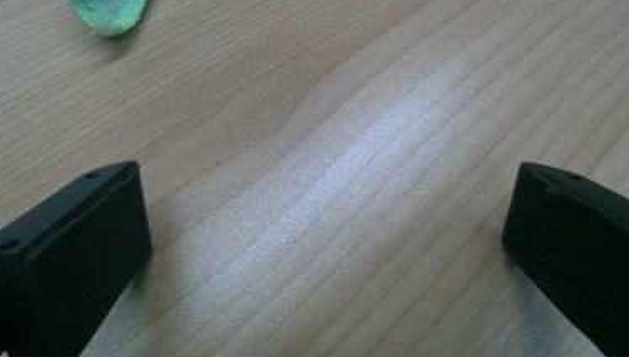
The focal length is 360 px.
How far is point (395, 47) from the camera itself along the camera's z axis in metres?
0.122

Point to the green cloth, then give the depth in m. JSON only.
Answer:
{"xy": [109, 4], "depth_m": 0.117}

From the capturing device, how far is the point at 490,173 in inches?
4.17

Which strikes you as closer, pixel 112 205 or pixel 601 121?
pixel 112 205

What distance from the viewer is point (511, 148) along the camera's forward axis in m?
0.110

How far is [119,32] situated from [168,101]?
31 mm

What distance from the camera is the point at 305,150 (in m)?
0.106

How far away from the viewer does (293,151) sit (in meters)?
0.106

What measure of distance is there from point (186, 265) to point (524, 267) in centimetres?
8.2

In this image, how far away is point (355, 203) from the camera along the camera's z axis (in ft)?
0.330

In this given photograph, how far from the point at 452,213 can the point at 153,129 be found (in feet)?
0.294

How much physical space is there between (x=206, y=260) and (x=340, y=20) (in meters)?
0.091

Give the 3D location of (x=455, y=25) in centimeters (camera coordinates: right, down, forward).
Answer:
(4.9, -5.3, 12.8)

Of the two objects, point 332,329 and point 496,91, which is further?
point 496,91

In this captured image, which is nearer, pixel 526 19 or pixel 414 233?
pixel 414 233

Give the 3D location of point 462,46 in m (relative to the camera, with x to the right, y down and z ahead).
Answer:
(0.050, -0.045, 0.124)

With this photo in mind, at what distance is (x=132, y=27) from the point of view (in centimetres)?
12.1

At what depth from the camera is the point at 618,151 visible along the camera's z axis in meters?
0.111
